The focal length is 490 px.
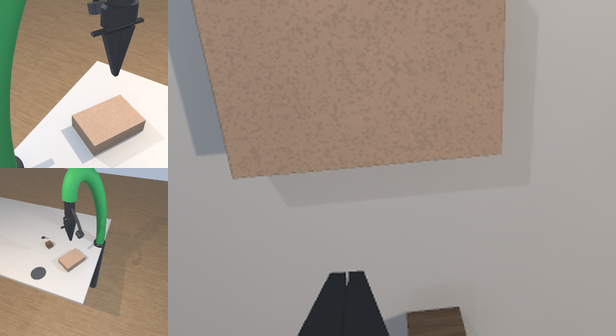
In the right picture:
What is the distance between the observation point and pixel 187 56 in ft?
0.887

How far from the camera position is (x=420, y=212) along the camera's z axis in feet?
1.089

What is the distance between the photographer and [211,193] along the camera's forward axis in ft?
1.032

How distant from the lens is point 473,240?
0.346 m

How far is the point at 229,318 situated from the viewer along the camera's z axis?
1.200 ft

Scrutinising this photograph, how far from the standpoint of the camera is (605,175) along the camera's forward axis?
0.327 meters

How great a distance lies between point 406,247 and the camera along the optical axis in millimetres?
345
